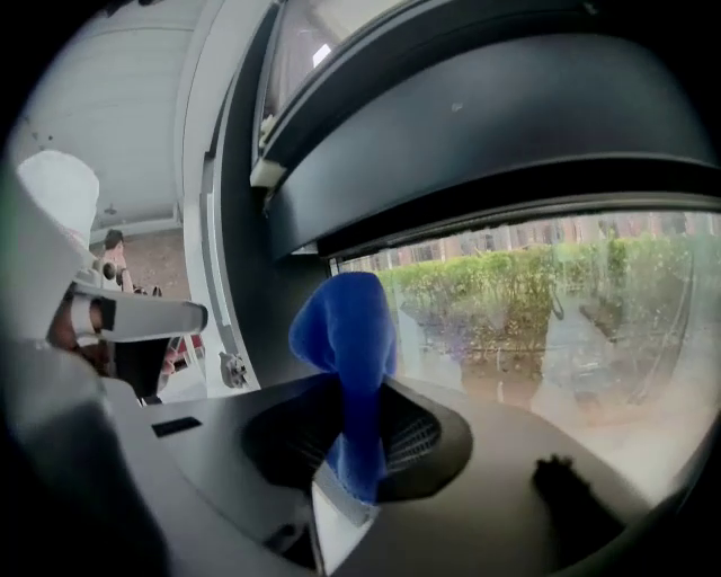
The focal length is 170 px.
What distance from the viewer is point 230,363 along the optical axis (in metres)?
0.949

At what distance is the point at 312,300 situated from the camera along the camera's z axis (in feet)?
0.346

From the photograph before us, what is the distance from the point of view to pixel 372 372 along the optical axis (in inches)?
3.35

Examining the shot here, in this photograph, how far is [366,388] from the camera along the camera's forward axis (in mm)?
83

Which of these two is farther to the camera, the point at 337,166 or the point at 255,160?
the point at 255,160

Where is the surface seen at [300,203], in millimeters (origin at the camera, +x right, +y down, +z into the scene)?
(-44, -60, 107)

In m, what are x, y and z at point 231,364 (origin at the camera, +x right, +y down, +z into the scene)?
(-0.906, 0.519, 0.947)

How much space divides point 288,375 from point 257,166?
20.5cm

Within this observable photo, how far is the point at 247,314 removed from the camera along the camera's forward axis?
14.1cm

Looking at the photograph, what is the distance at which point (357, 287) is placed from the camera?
0.336 ft

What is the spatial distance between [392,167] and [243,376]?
4.576 feet

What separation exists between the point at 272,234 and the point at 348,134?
0.371ft

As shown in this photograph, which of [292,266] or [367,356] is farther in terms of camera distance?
[292,266]

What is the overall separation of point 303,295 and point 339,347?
0.344 feet

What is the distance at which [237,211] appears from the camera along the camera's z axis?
0.424 ft

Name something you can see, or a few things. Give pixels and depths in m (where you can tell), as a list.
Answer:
- glass [541, 316]
- crumpled blue fabric cloth [344, 328]: 0.094 m

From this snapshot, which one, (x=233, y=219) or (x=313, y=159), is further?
(x=233, y=219)

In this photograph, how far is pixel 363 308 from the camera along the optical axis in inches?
3.84
